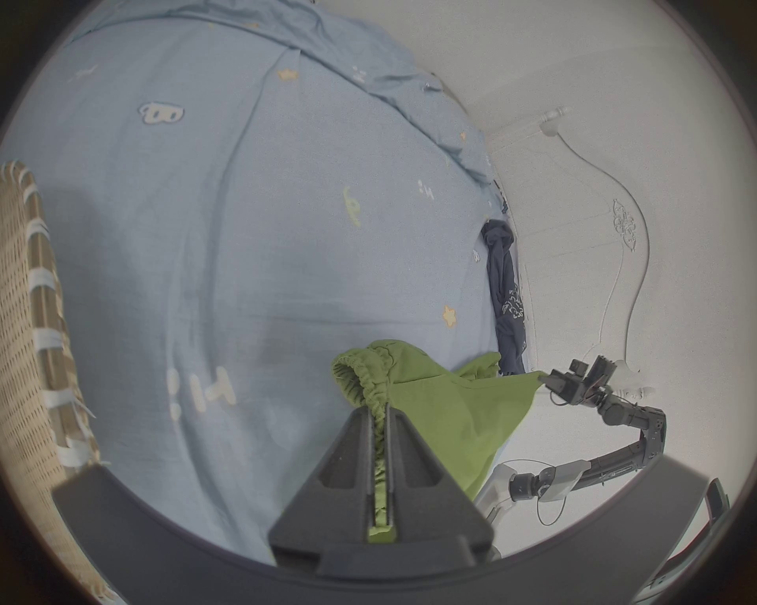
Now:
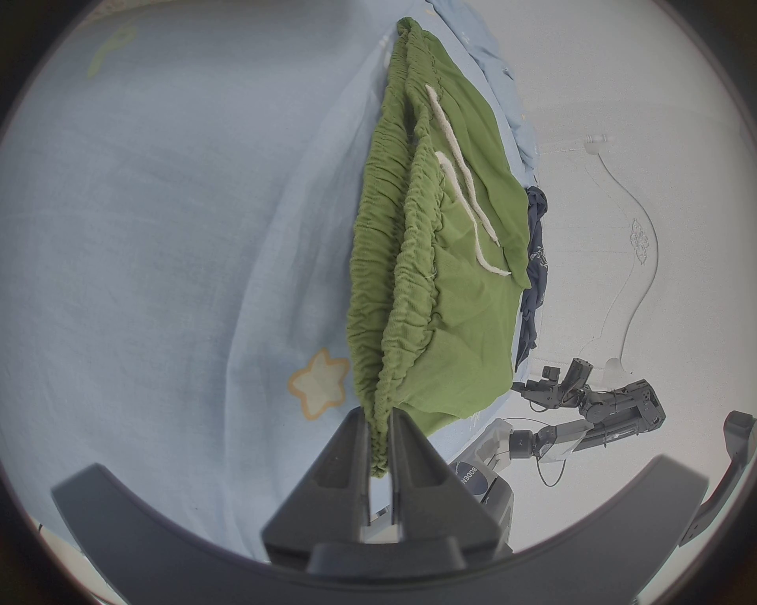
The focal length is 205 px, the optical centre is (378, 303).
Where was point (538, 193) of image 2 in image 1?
[499, 227]
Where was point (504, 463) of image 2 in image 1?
[505, 510]
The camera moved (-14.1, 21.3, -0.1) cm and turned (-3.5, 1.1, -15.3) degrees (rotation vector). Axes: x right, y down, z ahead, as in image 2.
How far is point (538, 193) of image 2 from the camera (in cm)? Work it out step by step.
Match in image 1: (499, 227)
Lens distortion: too large to triangulate
Depth by eye ≈ 51.6 cm
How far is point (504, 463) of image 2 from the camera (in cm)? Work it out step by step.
Match in image 1: (505, 510)
Lens distortion: too large to triangulate
Depth by eye ≈ 41.1 cm
